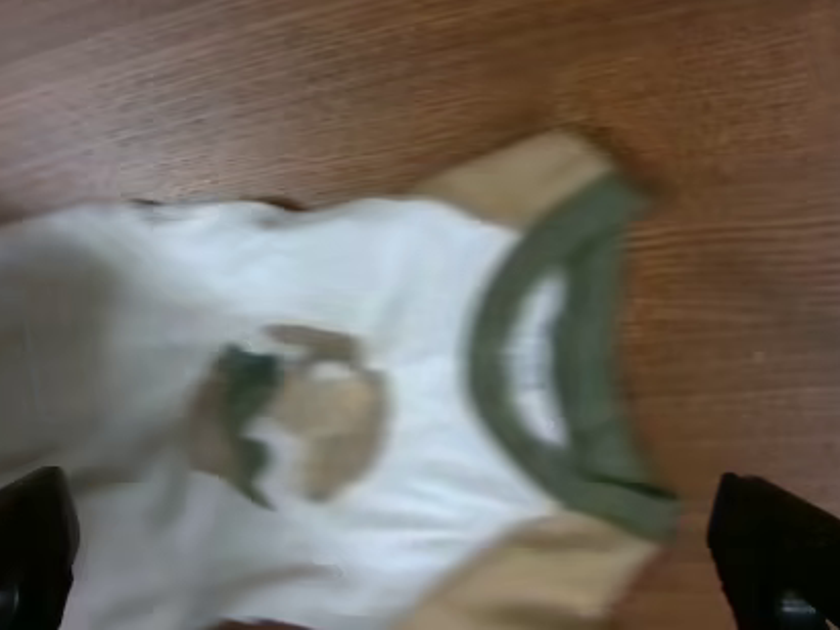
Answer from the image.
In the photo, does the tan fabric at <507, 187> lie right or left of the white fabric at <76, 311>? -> right
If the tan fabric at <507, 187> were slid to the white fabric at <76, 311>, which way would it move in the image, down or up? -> down
